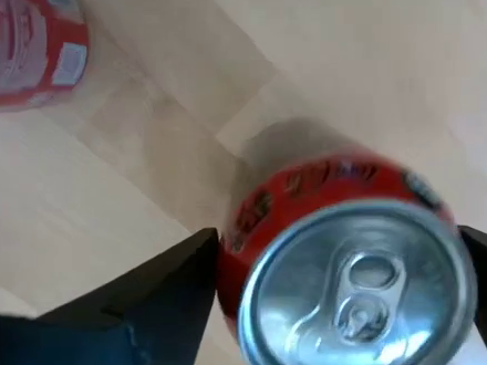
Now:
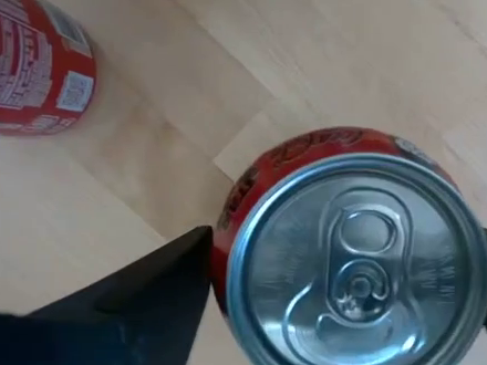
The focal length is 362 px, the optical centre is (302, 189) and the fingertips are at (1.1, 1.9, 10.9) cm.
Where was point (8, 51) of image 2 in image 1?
[4, 34]
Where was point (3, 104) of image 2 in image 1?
[2, 90]
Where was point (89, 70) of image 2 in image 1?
[82, 38]
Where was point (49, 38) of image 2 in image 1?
[41, 9]
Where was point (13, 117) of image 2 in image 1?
[11, 100]
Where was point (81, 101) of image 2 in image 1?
[75, 73]
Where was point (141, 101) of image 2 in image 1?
[137, 71]
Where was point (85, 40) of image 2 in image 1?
[76, 1]
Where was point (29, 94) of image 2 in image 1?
[25, 75]
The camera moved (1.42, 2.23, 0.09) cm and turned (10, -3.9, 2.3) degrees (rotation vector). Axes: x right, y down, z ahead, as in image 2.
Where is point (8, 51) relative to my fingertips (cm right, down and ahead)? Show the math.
In image 1: (4, 34)
Lens distortion: small
With the camera's turn undone = (4, 34) rotated by (-10, 3.9, -2.3) degrees = (53, 120)
Disparity in y = 120 - 51 = 69 px
Pixels from centre = 120 - 189 = -69 px
Depth = (focal length · move down - pixels from centre · move ahead) / disparity = (362 · 2.23 - (-69) · 0.09) / 69 = (807.26 - (-6.21)) / 69 = 813.47 / 69 = 11.8 cm
Right of the camera = (x - centre x) · depth / focal length = (8 - 302) · 11.8 / 362 = -9.6 cm
Down from the camera = (y - centre y) · depth / focal length = (51 - 189) · 11.8 / 362 = -4.5 cm
Offset = (right, down, depth) - fingertips = (-9.6, -4.5, 11.8) - (1.1, 1.9, 10.9) = (-10.7, -6.4, 0.9) cm
Between the fingers? no
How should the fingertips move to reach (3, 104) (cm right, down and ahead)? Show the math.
In image 1: (2, 90)
Lens distortion: small
With the camera's turn undone = (2, 90) rotated by (-10, 3.9, -2.3) degrees = (47, 169)
Disparity in y = 169 - 104 = 65 px
Pixels from centre = 169 - 189 = -20 px
Depth = (focal length · move down - pixels from centre · move ahead) / disparity = (362 · 2.23 - (-20) · 0.09) / 65 = (807.26 - (-1.8)) / 65 = 809.06 / 65 = 12.4 cm
Right of the camera ≈ -10.4 cm
Down from the camera ≈ -2.9 cm
Offset = (right, down, depth) - fingertips = (-10.4, -2.9, 12.4) - (1.1, 1.9, 10.9) = (-11.5, -4.8, 1.5) cm
Between the fingers? no
